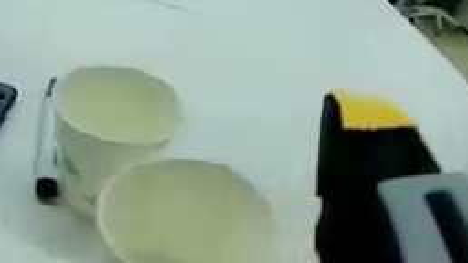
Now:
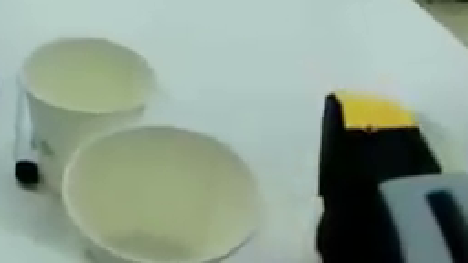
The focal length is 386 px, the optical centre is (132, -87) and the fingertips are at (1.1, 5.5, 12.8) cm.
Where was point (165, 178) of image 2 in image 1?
[188, 207]
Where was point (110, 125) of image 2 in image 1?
[139, 155]
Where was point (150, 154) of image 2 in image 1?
[175, 185]
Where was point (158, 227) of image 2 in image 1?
[178, 252]
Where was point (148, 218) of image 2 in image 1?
[170, 243]
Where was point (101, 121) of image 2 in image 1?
[131, 151]
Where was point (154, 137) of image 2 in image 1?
[179, 169]
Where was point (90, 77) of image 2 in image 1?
[118, 104]
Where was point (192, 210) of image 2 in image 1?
[209, 237]
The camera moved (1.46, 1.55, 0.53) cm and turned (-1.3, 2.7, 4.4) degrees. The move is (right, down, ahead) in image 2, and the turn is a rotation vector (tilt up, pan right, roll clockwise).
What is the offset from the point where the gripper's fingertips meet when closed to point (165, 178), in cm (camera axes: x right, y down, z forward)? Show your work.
Match in image 1: (188, 207)
Lens distortion: too large to triangulate
Estimated depth ≈ 14.0 cm
Right of the camera ≈ 1.5 cm
Down from the camera ≈ 11.7 cm
From the fingertips = (right, down, depth) - fingertips = (1.5, 11.7, 14.0) - (1.1, 5.5, 12.8) = (0.4, 6.2, 1.2) cm
Between the fingers? no
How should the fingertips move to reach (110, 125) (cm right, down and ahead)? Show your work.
Match in image 1: (139, 155)
Lens distortion: too large to triangulate
Estimated depth ≈ 15.7 cm
Right of the camera ≈ -1.0 cm
Down from the camera ≈ 9.7 cm
From the fingertips = (right, down, depth) - fingertips = (-1.0, 9.7, 15.7) - (1.1, 5.5, 12.8) = (-2.1, 4.2, 2.9) cm
Between the fingers? no
